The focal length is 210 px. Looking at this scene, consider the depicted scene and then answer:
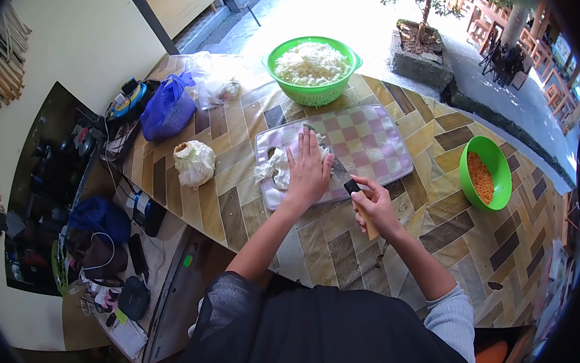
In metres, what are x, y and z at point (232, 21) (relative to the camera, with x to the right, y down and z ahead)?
(-1.532, -4.407, 4.330)

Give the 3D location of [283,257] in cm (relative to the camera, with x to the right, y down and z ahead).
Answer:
(-1.3, 16.0, 41.8)

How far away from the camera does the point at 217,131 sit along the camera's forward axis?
21.91 inches

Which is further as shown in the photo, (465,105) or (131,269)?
(465,105)

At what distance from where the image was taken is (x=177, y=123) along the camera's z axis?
540 millimetres

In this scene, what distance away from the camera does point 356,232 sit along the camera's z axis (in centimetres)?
41.5

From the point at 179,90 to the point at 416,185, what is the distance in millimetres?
644

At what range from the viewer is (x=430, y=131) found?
0.471m

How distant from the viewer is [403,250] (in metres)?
0.317

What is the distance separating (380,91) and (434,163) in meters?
0.258

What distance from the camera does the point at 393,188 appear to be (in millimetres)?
438

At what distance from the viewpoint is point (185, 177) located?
0.456 meters

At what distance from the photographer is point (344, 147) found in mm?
477

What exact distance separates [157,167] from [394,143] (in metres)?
0.670

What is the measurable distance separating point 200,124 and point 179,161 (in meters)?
0.208

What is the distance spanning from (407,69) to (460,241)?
80.08 inches

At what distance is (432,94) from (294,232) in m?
2.237

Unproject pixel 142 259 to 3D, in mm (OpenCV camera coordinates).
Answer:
(-586, 322, 637)

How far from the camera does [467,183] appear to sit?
1.124 ft

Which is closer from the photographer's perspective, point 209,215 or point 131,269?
point 209,215

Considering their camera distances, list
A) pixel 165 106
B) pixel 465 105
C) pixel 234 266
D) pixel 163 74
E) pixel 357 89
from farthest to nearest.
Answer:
pixel 465 105 > pixel 163 74 > pixel 357 89 > pixel 165 106 > pixel 234 266

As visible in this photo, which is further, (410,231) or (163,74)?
(163,74)

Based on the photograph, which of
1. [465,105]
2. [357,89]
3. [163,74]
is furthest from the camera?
[465,105]
